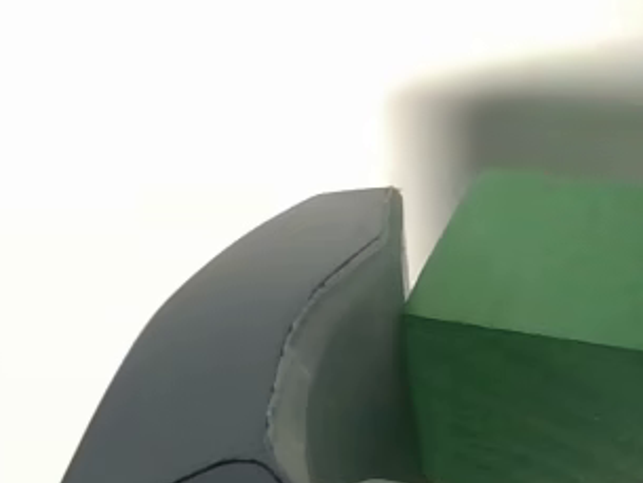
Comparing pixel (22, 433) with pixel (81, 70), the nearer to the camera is pixel (81, 70).
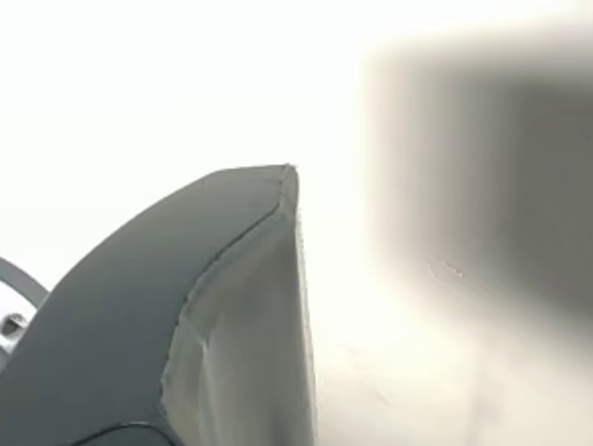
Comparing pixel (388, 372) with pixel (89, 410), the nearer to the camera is pixel (89, 410).
